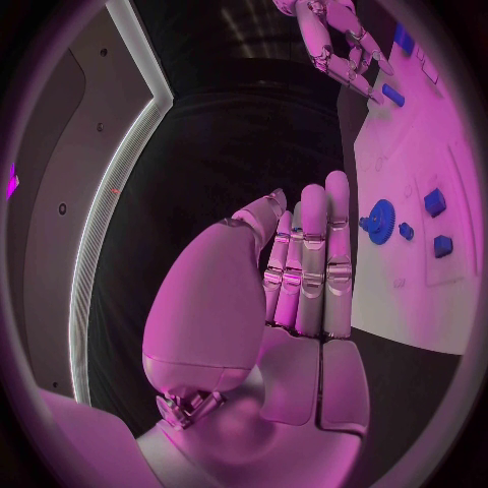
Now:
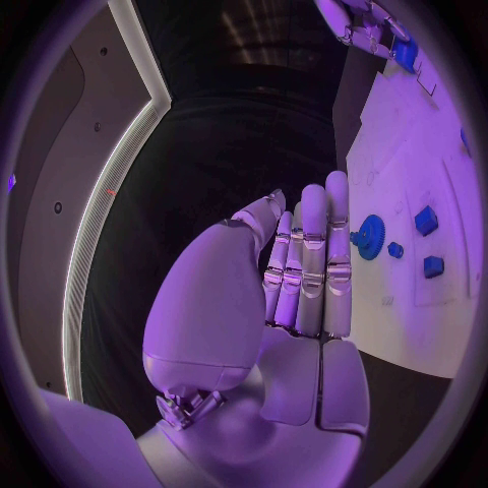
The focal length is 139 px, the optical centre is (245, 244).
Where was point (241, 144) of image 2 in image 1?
[245, 138]
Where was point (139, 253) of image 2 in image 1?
[145, 250]
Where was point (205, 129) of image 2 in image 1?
[209, 125]
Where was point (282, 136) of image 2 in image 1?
[286, 129]
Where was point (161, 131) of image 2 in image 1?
[164, 129]
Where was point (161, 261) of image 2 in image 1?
[166, 257]
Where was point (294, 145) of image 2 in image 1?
[298, 138]
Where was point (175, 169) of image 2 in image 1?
[179, 165]
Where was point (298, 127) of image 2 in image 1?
[302, 120]
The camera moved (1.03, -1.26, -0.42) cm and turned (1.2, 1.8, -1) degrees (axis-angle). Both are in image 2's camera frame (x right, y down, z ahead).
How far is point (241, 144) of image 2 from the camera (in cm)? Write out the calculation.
Same point in image 1: (245, 138)
Lens distortion: too large to triangulate
Depth: about 83.7 cm
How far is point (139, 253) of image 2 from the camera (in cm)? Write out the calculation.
Same point in image 1: (145, 250)
Lens distortion: too large to triangulate
Depth: about 79.0 cm
